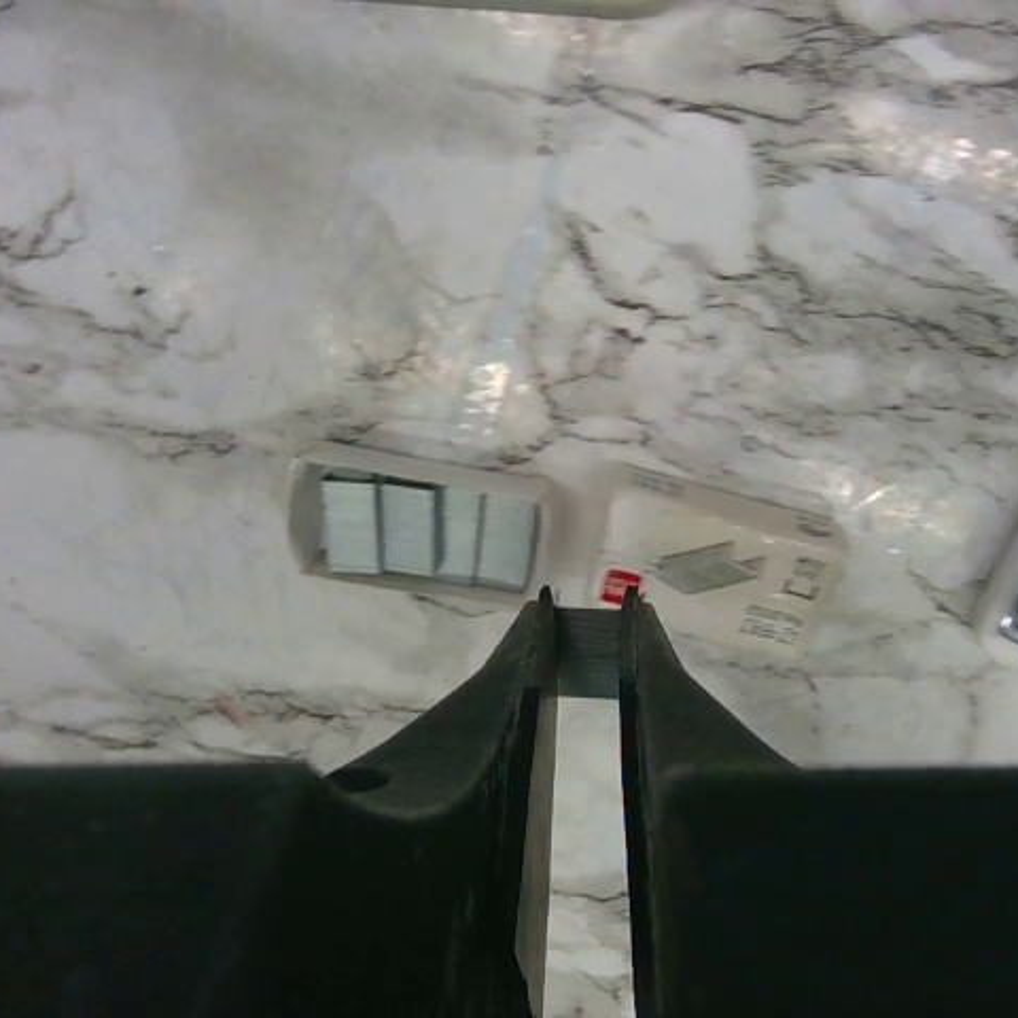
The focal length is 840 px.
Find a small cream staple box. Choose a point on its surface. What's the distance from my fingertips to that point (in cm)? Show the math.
Where the fingertips would meet: pixel (593, 623), depth: about 14.9 cm
Small cream staple box: pixel (736, 571), depth: about 18.6 cm
Ahead = object depth - fingertip depth = 18.6 - 14.9 = 3.7 cm
Right of the fingertips: about 3.1 cm
Down from the fingertips: about -0.7 cm
Total distance = sqrt(ahead^2 + right^2 + down^2) = sqrt(3.7^2 + 3.1^2 + (-0.7)^2) = 4.9 cm
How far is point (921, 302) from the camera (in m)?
0.176
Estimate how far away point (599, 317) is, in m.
0.181
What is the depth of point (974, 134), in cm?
16.3
